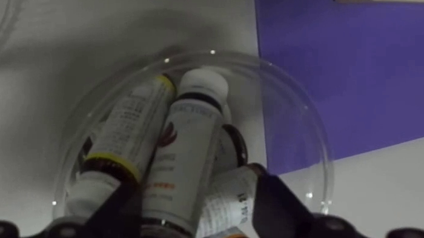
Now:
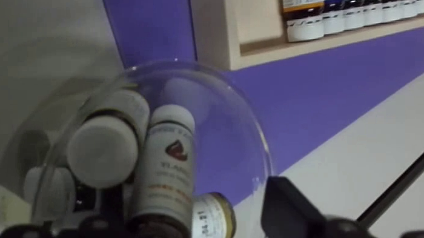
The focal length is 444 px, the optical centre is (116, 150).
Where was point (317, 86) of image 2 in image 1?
out of view
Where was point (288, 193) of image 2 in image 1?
on the gripper
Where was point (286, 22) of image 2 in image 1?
out of view
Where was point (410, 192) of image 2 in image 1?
out of view
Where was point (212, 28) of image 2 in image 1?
out of view
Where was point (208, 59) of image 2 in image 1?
out of view
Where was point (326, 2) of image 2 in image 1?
out of view
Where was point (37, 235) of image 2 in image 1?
on the gripper
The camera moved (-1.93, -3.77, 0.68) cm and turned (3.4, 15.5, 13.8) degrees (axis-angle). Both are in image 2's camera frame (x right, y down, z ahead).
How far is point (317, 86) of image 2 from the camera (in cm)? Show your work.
Match in image 1: out of view, so can't triangulate
Estimated depth ≈ 33.0 cm
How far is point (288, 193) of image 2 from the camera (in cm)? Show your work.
Match in image 1: it moves with the camera, so can't triangulate
Estimated depth ≈ 15.0 cm
